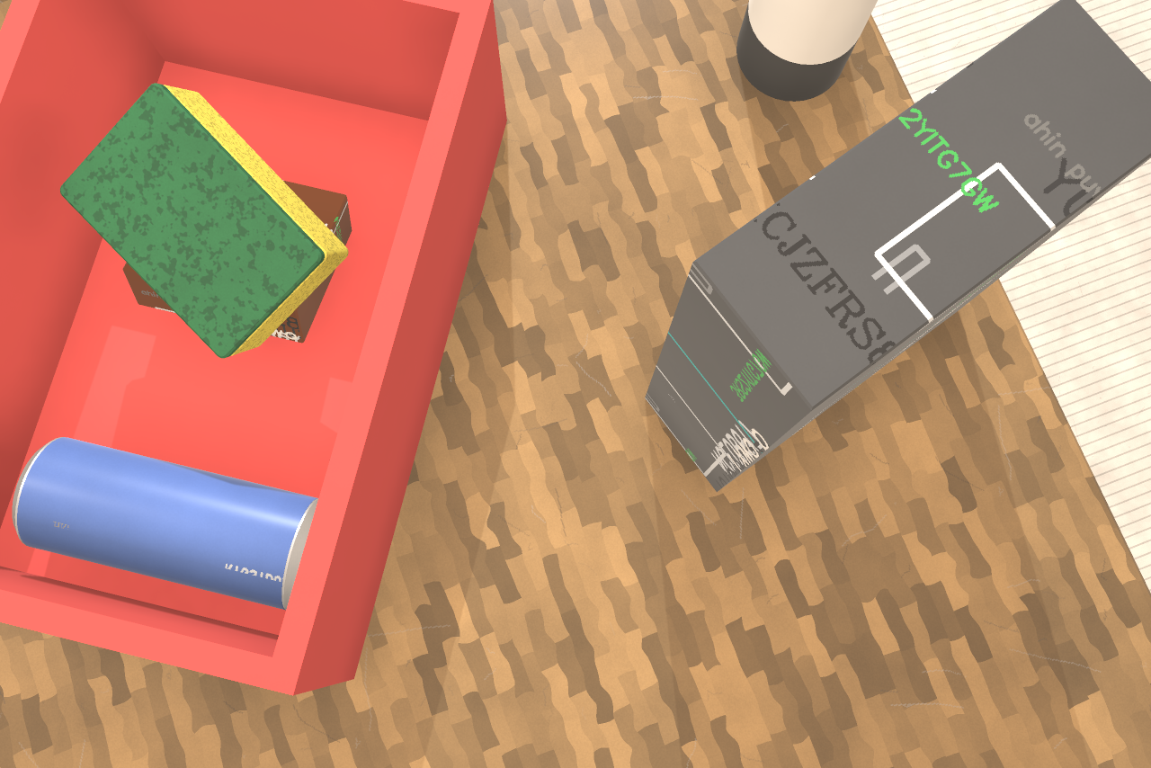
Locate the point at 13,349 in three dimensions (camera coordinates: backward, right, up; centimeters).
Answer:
(-50.9, -26.4, 1.6)

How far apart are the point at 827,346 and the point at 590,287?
24.3 centimetres

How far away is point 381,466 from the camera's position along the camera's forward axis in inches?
18.48

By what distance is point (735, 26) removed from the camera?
1.967ft

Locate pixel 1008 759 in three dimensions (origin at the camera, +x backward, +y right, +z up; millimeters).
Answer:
(-518, 207, -179)

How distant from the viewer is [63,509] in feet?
1.588

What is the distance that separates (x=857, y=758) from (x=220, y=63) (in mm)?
478

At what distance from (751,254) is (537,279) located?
23.6 cm

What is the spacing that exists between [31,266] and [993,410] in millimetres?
476

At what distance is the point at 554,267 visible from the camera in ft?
1.865

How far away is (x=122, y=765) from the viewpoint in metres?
0.514

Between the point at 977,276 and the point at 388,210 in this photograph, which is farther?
the point at 388,210

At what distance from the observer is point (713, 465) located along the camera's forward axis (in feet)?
1.672

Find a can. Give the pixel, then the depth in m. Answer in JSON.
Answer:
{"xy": [163, 520], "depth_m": 0.483}

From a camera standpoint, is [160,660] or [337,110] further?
[337,110]

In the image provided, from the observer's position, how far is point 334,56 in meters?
0.535

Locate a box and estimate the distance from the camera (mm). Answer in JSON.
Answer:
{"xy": [896, 237], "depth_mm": 345}

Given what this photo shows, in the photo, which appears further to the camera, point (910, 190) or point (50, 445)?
point (50, 445)

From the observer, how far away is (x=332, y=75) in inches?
21.94
